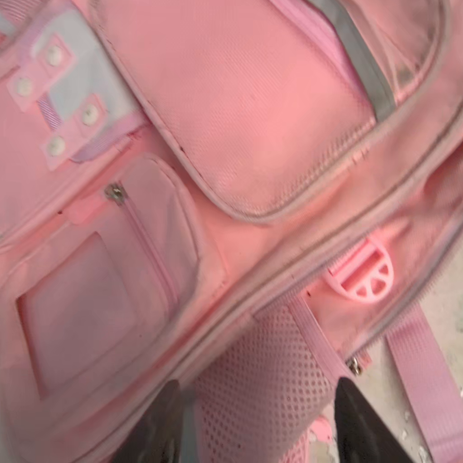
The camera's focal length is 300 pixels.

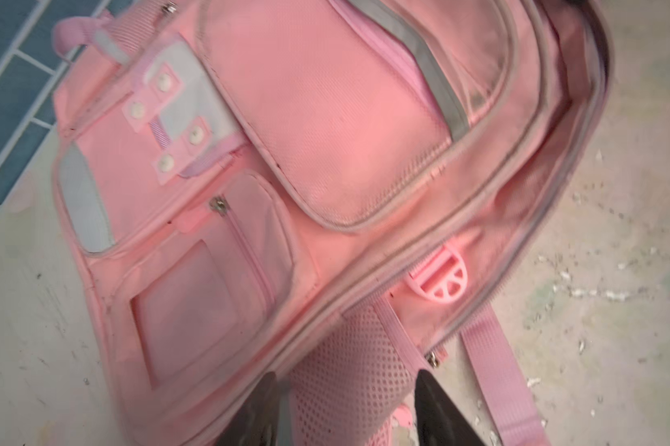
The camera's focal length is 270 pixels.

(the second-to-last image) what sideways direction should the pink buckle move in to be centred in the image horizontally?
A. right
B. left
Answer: B
